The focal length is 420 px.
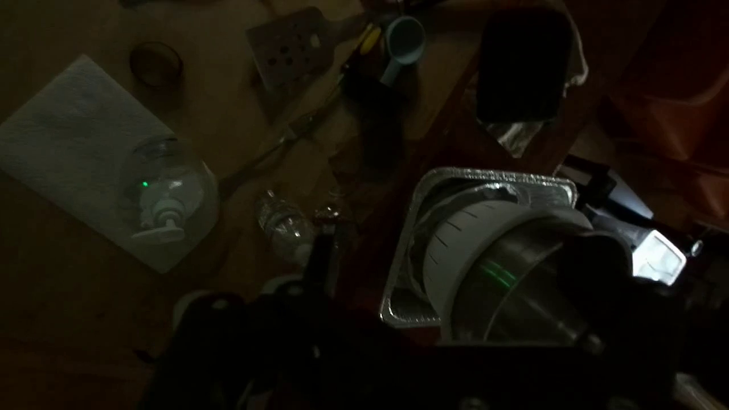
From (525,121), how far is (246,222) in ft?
1.55

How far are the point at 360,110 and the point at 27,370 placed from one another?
1.67 metres

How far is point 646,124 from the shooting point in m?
1.81

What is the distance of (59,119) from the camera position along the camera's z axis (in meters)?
0.54

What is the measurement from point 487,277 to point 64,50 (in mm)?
585

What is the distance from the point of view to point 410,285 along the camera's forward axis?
0.64 metres

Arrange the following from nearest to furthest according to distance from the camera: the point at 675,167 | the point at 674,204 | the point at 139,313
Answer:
the point at 139,313
the point at 675,167
the point at 674,204

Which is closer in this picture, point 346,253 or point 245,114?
point 245,114

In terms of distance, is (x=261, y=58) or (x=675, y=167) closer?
(x=261, y=58)

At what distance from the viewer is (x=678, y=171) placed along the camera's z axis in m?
2.04

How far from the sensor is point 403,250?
0.59 m

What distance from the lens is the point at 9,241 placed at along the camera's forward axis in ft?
1.86

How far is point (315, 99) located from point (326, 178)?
13.4 cm

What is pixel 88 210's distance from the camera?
59.3 centimetres

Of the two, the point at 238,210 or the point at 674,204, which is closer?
the point at 238,210

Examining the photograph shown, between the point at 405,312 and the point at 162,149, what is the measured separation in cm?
40.9

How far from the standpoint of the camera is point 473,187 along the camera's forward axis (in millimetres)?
615

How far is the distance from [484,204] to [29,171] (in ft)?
2.03

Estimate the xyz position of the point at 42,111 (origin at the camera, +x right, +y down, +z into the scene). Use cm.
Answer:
(-40.9, -12.0, 52.7)

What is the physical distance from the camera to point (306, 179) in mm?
708

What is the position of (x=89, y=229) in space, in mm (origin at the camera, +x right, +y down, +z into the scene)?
(-401, 32, 602)

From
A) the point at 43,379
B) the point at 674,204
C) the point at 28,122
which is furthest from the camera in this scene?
the point at 674,204

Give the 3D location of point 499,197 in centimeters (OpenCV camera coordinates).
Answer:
(19.9, -1.5, 63.2)
